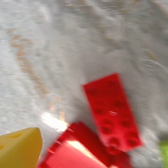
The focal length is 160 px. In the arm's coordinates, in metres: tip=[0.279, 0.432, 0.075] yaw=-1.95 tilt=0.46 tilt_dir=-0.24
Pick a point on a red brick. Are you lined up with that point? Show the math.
Red brick: pixel (112, 112)
Where the gripper would land: (111, 117)
Gap right in the image ≈ 0.001 m
Gap up in the image ≈ 0.004 m
Image right, in the arm's axes = (cos(yaw), sin(yaw)) = (cos(-1.95), sin(-1.95)) = (-0.370, -0.929)
Image up, in the arm's axes = (-sin(yaw), cos(yaw)) = (0.929, -0.370)
Move = gap right · image right + gap up · image up = 0.001 · (-0.370, -0.929) + 0.004 · (0.929, -0.370) = (0.003, -0.002) m
Target = tip + move = (0.279, 0.432) + (0.003, -0.002) = (0.282, 0.430) m
Length of the move = √(0.003² + (-0.002)²) = 0.004 m
Lined up (within 0.02 m)? 0.004 < 0.02, so yes
